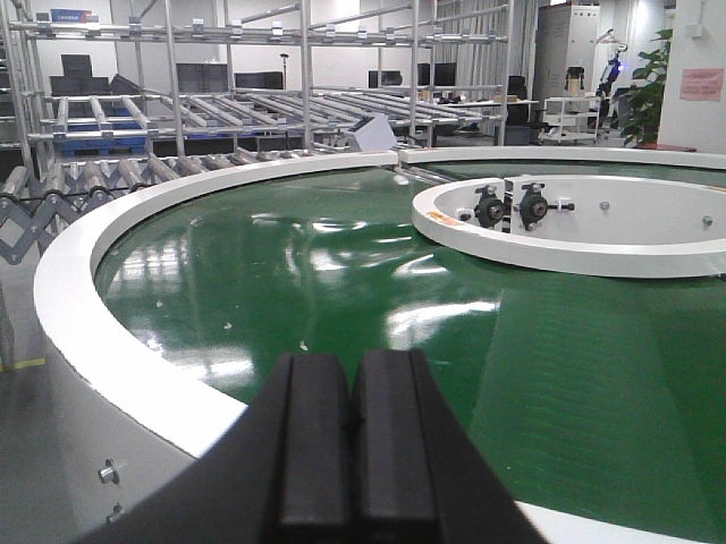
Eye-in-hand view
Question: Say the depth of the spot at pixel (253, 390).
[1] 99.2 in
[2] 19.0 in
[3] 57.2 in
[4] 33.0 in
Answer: 2

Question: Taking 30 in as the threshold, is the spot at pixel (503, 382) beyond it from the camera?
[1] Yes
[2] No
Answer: 2

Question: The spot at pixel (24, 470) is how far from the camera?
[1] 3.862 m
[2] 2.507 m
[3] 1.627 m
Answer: 3

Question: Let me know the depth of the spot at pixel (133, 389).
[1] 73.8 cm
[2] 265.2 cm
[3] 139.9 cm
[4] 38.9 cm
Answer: 4

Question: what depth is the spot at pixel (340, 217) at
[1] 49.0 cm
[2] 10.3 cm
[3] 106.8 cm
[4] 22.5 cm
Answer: 3

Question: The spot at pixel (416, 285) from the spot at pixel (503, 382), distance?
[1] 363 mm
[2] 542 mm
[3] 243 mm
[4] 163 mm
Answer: 3

